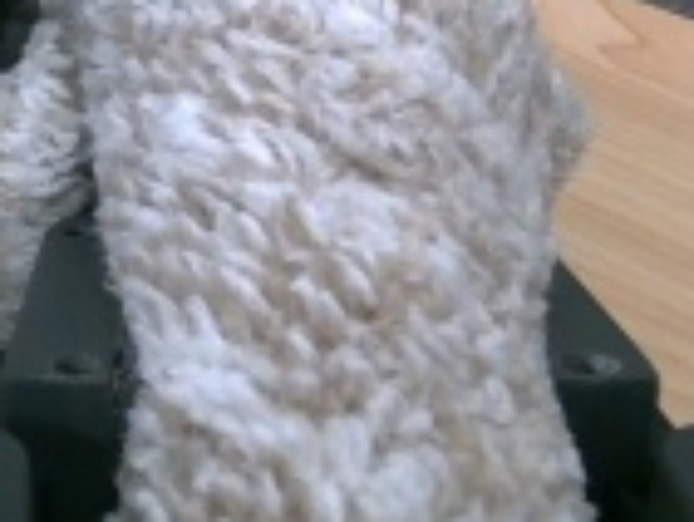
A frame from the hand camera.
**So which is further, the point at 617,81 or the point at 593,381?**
point at 617,81

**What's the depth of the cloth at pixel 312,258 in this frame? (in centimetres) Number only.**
7.8

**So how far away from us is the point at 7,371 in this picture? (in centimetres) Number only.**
7.4

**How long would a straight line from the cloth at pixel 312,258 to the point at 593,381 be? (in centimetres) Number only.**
2.2

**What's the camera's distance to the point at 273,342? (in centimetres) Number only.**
7.5

